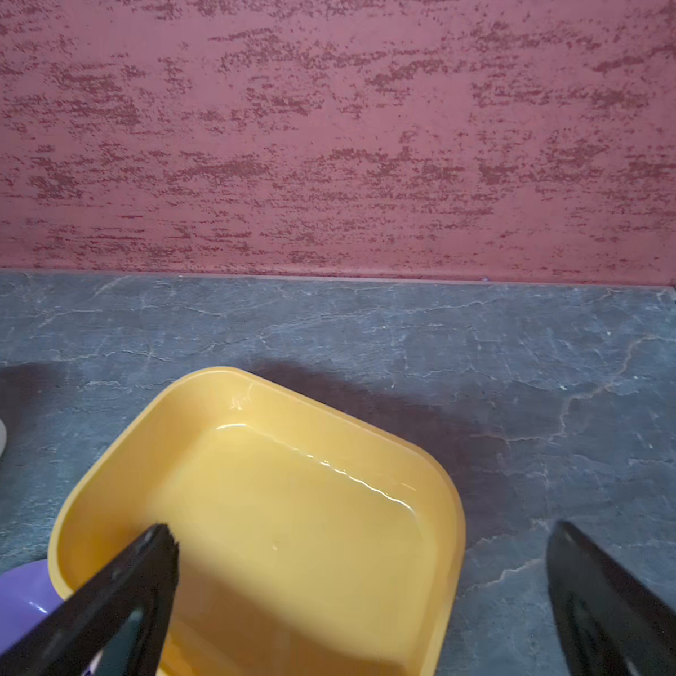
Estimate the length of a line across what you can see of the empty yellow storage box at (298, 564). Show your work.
Physical size ≈ 24.6 cm
Edge pixels: (88, 472), (446, 629)
Size in pixels = √((446 - 88)² + (629 - 472)²) = 391 px
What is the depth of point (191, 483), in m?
0.32
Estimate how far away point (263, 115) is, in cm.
38.2
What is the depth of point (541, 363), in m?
0.37
